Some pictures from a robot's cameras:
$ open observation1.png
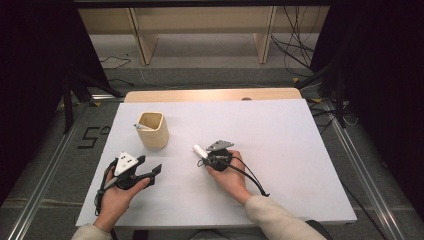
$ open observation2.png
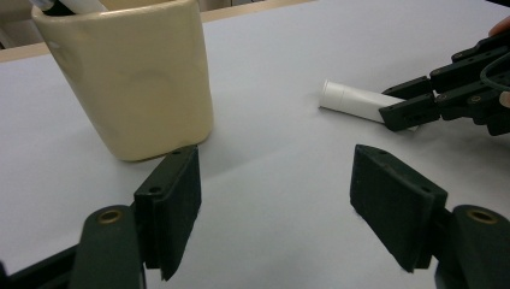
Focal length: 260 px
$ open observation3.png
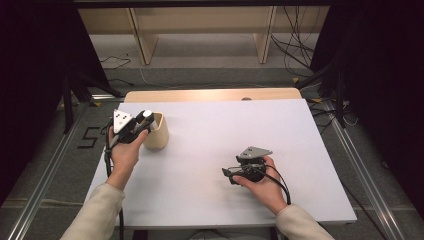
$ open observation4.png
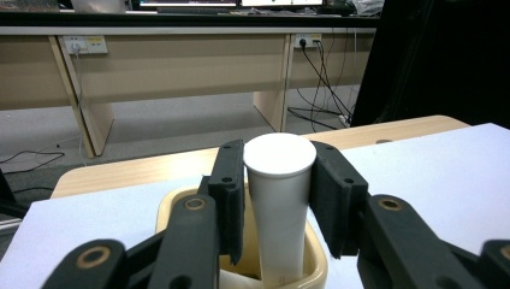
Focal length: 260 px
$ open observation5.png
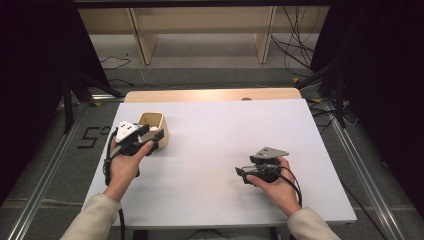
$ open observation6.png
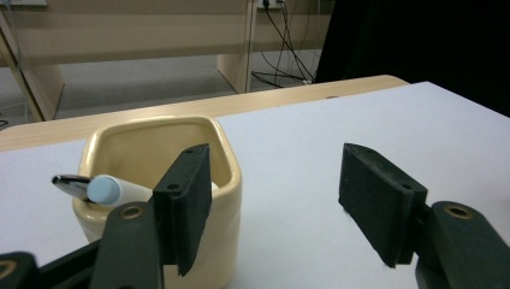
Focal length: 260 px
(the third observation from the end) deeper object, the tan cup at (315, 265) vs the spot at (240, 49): The spot at (240, 49).
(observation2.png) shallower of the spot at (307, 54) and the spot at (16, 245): The spot at (16, 245).
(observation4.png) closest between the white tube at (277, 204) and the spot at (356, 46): The white tube at (277, 204).
